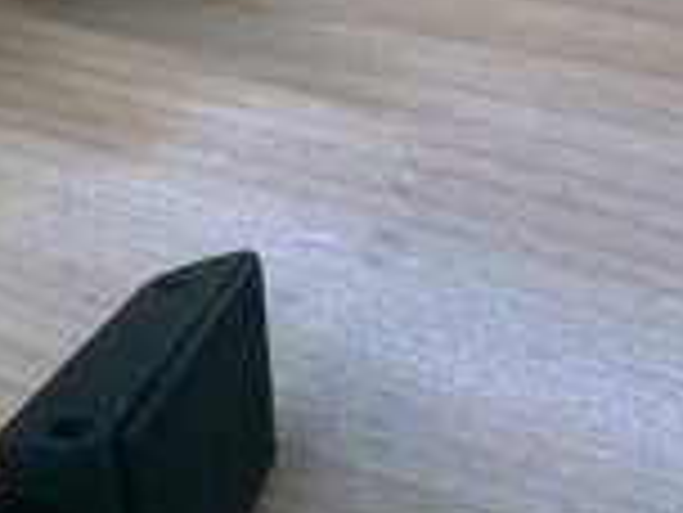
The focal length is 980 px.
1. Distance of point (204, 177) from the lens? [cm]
12 centimetres
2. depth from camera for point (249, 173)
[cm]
12 centimetres
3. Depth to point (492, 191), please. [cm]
12 centimetres
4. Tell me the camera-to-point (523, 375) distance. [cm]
10 centimetres
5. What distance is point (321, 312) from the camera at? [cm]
11 centimetres
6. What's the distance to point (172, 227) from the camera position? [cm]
12 centimetres
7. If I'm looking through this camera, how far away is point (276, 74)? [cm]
13 centimetres
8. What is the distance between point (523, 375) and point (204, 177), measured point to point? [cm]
5 centimetres
